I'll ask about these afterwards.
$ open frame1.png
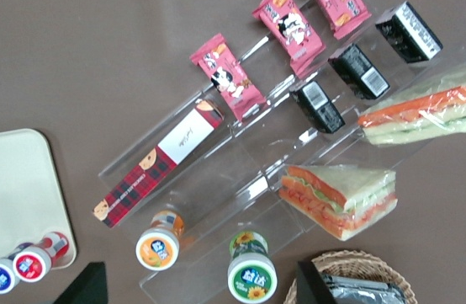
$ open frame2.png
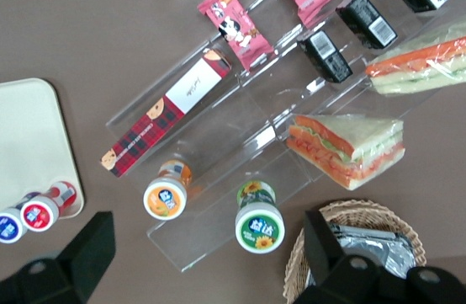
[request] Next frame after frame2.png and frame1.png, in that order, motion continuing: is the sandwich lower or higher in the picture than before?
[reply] Lower
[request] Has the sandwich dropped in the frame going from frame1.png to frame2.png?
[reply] No
